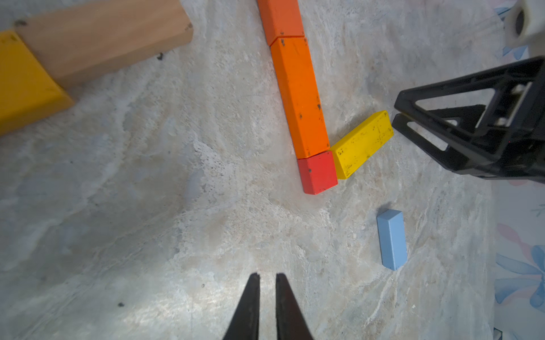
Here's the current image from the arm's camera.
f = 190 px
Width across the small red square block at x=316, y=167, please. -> About 32 mm
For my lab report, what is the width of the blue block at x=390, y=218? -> About 31 mm
